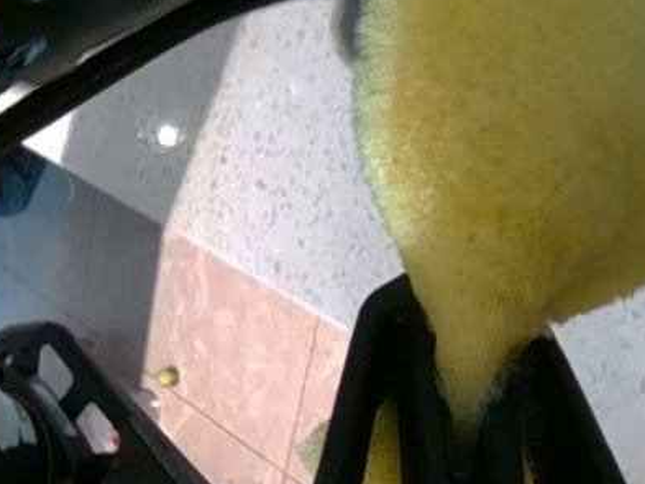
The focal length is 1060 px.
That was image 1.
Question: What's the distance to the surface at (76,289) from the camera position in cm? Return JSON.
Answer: {"answer_cm": 216.2}

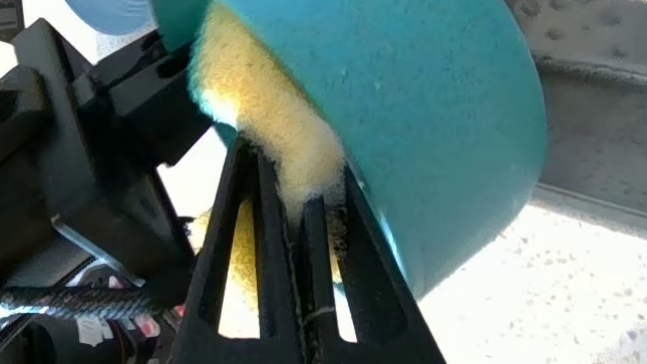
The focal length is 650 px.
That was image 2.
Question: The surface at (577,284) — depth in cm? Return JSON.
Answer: {"answer_cm": 31.0}

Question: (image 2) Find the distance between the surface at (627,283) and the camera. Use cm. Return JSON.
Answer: {"answer_cm": 29.6}

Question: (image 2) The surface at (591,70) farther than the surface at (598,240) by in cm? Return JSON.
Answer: {"answer_cm": 19.0}

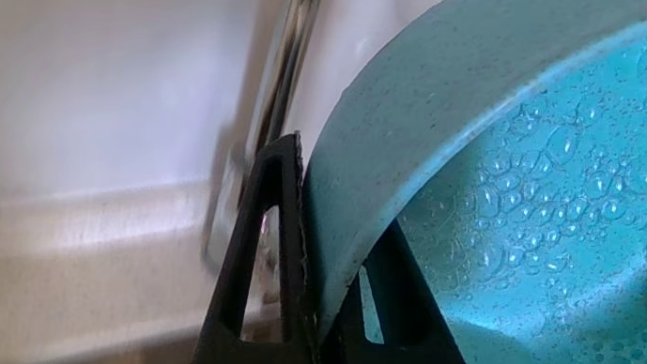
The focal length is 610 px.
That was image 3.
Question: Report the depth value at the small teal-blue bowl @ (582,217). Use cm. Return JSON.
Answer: {"answer_cm": 15.3}

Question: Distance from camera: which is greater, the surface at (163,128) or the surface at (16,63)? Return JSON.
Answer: {"answer": "surface at (163,128)"}

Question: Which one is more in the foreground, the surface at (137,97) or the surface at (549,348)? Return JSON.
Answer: {"answer": "surface at (549,348)"}

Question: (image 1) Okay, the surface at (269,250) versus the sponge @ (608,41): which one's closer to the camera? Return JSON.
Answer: {"answer": "sponge @ (608,41)"}

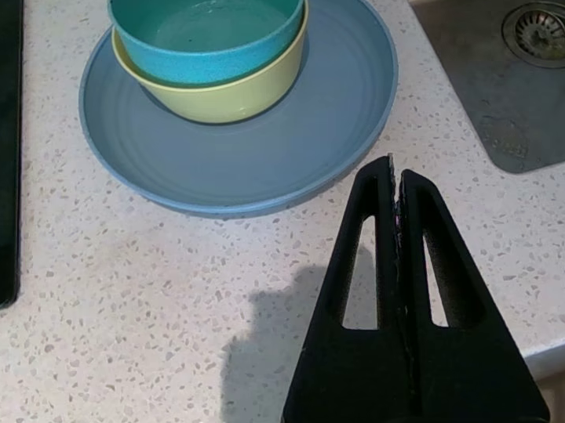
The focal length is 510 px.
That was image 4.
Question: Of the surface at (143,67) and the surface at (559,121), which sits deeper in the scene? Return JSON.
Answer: {"answer": "surface at (559,121)"}

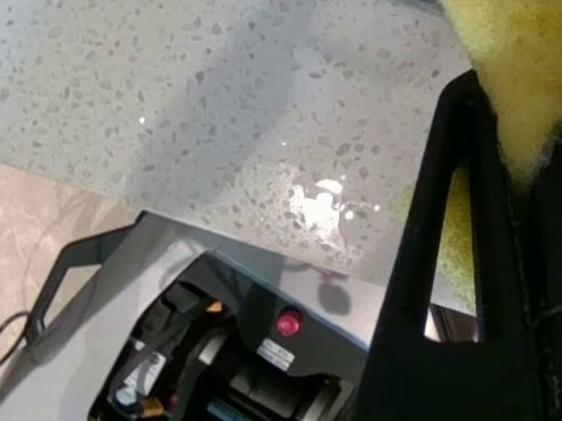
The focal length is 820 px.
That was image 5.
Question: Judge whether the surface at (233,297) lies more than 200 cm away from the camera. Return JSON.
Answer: {"answer": false}

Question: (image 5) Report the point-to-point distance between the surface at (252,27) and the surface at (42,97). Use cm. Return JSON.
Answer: {"answer_cm": 9.0}

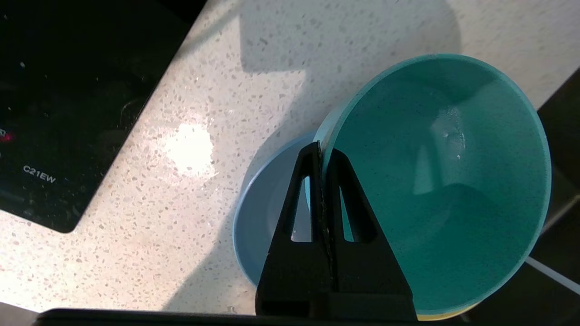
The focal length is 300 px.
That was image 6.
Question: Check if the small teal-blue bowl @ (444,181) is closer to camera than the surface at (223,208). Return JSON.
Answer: {"answer": true}

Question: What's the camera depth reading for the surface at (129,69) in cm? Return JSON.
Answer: {"answer_cm": 19.8}

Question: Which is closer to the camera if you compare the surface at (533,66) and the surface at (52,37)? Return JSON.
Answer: {"answer": "surface at (52,37)"}

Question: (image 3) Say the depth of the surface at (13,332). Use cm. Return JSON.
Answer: {"answer_cm": 41.0}

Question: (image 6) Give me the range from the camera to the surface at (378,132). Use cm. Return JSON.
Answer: {"answer_cm": 17.9}

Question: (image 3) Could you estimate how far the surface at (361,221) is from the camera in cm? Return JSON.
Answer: {"answer_cm": 8.7}

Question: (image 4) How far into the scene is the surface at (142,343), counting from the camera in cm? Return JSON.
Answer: {"answer_cm": 27.3}

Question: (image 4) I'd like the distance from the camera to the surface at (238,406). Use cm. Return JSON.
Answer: {"answer_cm": 25.3}

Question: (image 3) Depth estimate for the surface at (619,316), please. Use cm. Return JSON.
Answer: {"answer_cm": 15.5}

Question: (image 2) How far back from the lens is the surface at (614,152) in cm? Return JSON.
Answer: {"answer_cm": 36.3}

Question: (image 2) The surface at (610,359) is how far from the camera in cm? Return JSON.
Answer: {"answer_cm": 31.0}

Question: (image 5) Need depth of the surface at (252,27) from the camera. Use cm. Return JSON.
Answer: {"answer_cm": 29.7}

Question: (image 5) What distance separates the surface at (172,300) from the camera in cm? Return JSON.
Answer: {"answer_cm": 109.6}

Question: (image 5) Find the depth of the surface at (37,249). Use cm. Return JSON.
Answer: {"answer_cm": 142.8}

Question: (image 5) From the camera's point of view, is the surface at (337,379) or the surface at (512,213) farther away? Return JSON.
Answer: {"answer": "surface at (337,379)"}

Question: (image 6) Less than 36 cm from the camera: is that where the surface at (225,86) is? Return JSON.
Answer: {"answer": true}

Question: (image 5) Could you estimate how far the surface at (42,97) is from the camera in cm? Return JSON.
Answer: {"answer_cm": 33.1}

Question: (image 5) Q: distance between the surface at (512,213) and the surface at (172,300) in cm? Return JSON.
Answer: {"answer_cm": 101.7}

